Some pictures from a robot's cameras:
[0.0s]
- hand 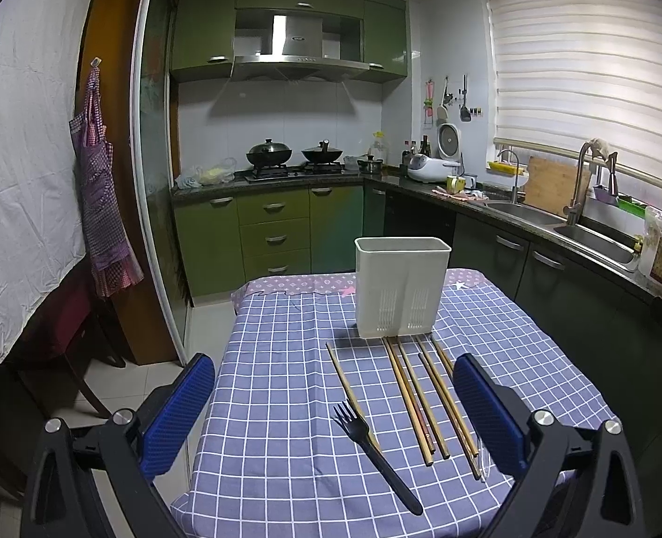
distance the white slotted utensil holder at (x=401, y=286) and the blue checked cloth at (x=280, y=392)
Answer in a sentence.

The real-world distance between the white slotted utensil holder at (x=401, y=286) and the blue checked cloth at (x=280, y=392) is approximately 23.8 centimeters.

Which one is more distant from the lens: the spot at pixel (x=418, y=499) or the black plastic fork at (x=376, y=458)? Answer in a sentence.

Between the black plastic fork at (x=376, y=458) and the spot at pixel (x=418, y=499), the one that lies farther from the camera is the black plastic fork at (x=376, y=458).

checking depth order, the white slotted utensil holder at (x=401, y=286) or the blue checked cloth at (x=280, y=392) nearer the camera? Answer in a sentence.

Of the white slotted utensil holder at (x=401, y=286) and the blue checked cloth at (x=280, y=392), the shallower in depth is the blue checked cloth.

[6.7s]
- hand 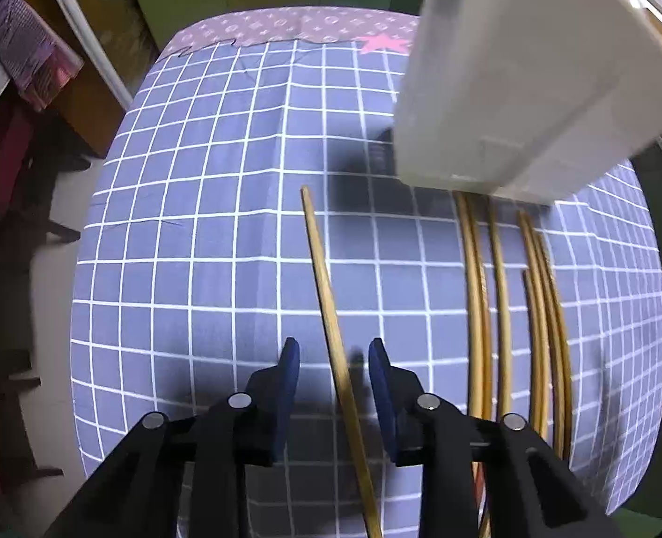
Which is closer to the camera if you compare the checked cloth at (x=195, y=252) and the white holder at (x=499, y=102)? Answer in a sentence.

In the comparison between the checked cloth at (x=195, y=252) and the white holder at (x=499, y=102), the closer to the camera is the white holder.

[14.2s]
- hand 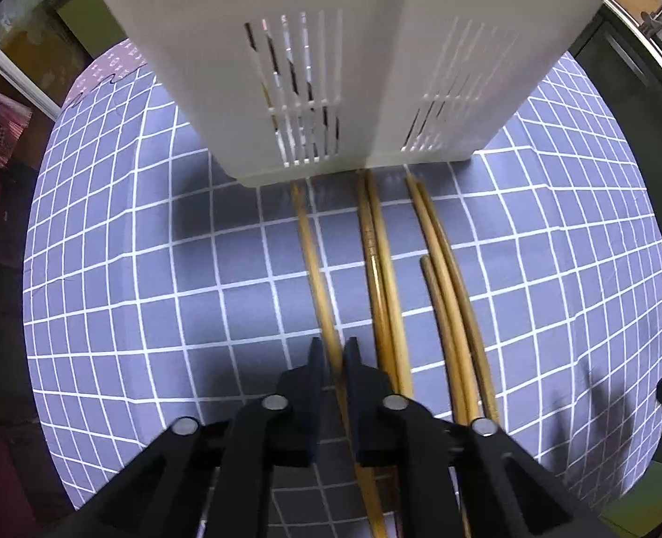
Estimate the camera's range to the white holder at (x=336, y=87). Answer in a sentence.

The z-distance from the camera to the white holder at (x=336, y=87) is 7.9 centimeters.

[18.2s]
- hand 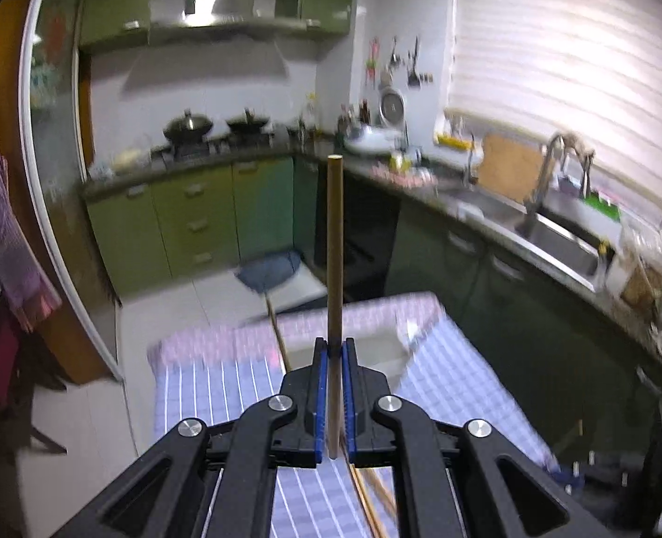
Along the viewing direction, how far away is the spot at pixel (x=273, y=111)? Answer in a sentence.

The distance between the lens and the spot at pixel (x=273, y=111) is 195.7 centimeters.

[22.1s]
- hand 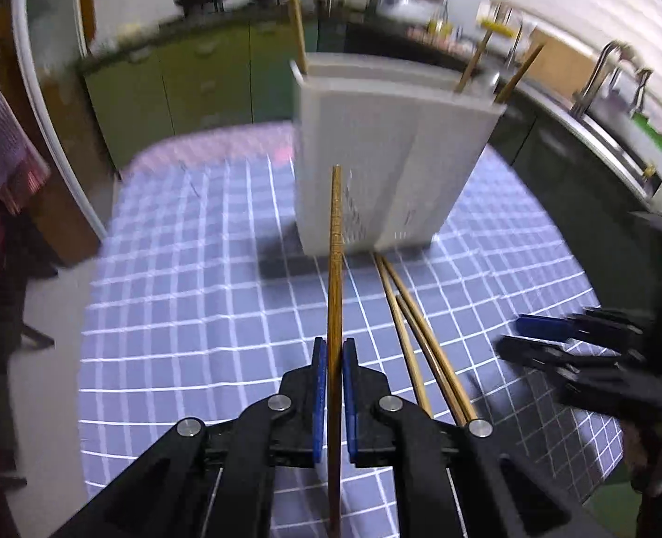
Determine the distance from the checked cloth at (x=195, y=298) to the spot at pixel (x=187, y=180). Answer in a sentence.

Between the checked cloth at (x=195, y=298) and the spot at pixel (x=187, y=180), the distance is 16.6 centimeters.

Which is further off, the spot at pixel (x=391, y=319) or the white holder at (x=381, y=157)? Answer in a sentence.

In terms of distance to the camera, between the spot at pixel (x=391, y=319) and the white holder at (x=381, y=157) the larger belongs to the spot at pixel (x=391, y=319).

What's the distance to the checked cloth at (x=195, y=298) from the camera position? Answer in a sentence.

The distance between the lens and the checked cloth at (x=195, y=298) is 22.0 centimeters.

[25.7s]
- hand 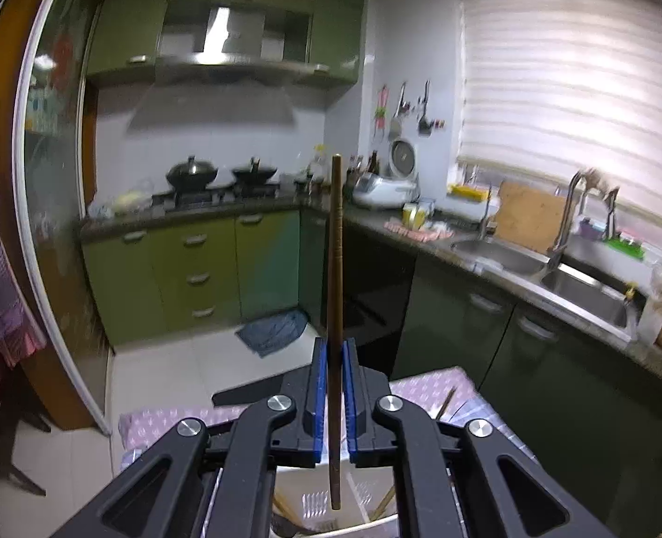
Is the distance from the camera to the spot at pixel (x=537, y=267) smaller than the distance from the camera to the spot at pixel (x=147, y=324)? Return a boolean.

True

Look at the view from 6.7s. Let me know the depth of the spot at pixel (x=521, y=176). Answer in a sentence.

Looking through the camera, the spot at pixel (x=521, y=176) is about 13.7 centimeters away.

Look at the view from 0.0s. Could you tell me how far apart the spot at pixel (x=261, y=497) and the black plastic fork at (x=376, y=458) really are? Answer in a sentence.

A straight line from the spot at pixel (x=261, y=497) to the black plastic fork at (x=376, y=458) would be 13.4 centimeters long.

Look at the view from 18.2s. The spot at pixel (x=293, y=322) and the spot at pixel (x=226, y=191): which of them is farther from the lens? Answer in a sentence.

Of the spot at pixel (x=293, y=322) and the spot at pixel (x=226, y=191), the more remote from the camera is the spot at pixel (x=226, y=191).

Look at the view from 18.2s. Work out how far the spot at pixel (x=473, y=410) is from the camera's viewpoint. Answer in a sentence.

The camera sees the spot at pixel (x=473, y=410) at a depth of 40.1 centimeters.

